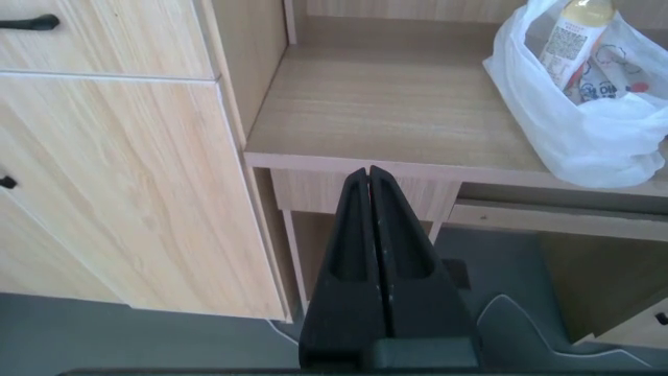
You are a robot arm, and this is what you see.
Can you tell me whether the spot at <118, 292> or the shopping bag near <616, 136> is closer to the camera?
[A] the shopping bag near <616, 136>
[B] the spot at <118, 292>
[A]
What's the distance to the spot at <309, 218> from the camera position?
[A] 36.5 centimeters
[B] 71.3 centimeters
[C] 18.6 centimeters
[D] 139.4 centimeters
[B]
Which one is closer up, the spot at <490, 236> or the spot at <192, 181>?
[A] the spot at <192, 181>
[B] the spot at <490, 236>
[A]
The shopping bag near <616, 136> and the spot at <309, 218>: distance?
[A] 104.0 centimeters
[B] 149.1 centimeters
[C] 50.6 centimeters
[D] 72.6 centimeters
[C]
